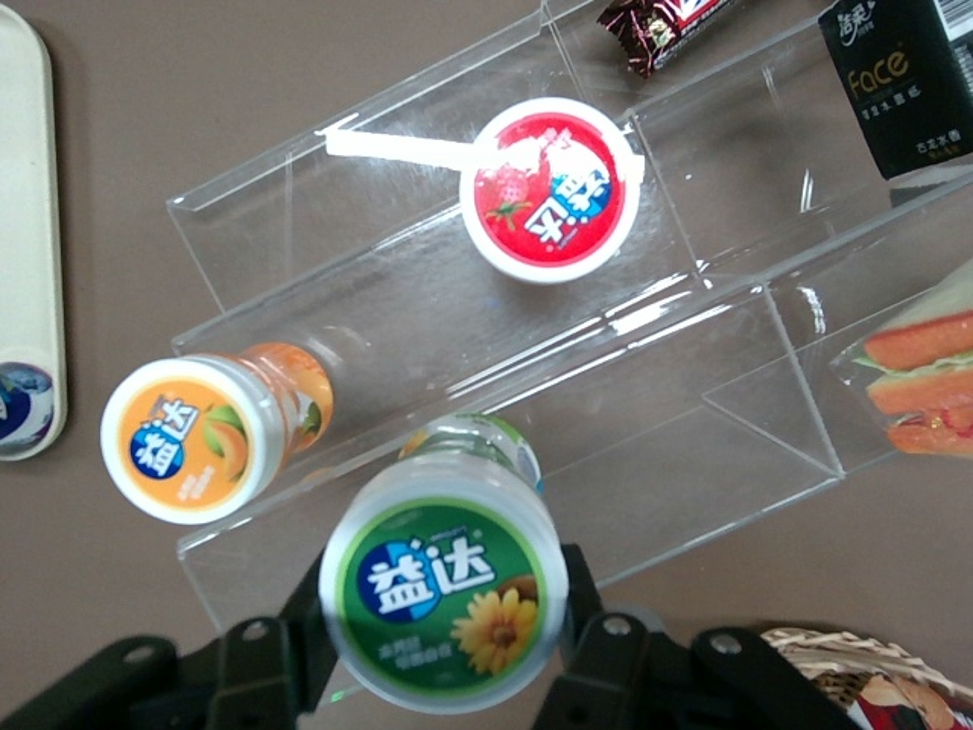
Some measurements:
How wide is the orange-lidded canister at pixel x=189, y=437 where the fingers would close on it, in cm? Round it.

Just about 5cm.

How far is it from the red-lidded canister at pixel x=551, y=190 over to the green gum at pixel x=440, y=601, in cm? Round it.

The distance is about 12cm.

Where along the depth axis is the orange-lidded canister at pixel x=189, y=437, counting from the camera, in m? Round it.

Approximately 0.19m.

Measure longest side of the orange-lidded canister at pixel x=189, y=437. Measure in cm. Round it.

Somewhere around 9cm.

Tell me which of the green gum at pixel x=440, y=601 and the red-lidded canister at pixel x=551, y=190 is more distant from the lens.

I'd go with the red-lidded canister.

